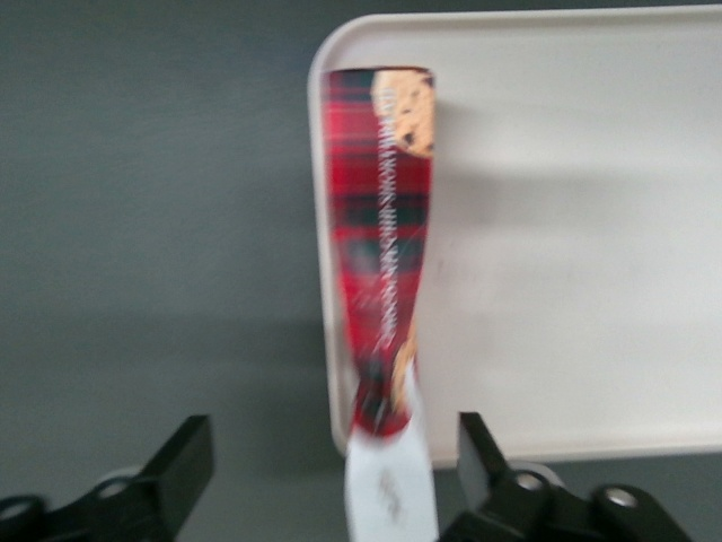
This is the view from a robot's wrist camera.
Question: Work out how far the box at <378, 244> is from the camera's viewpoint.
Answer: Approximately 16.7 cm

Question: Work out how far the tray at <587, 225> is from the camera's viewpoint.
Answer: Approximately 25.3 cm

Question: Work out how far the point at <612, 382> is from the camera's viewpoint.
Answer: Approximately 28.1 cm

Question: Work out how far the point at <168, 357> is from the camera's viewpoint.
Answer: Approximately 26.4 cm

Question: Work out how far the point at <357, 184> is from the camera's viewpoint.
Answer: Approximately 16.2 cm

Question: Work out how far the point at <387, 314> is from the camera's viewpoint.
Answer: Approximately 17.5 cm

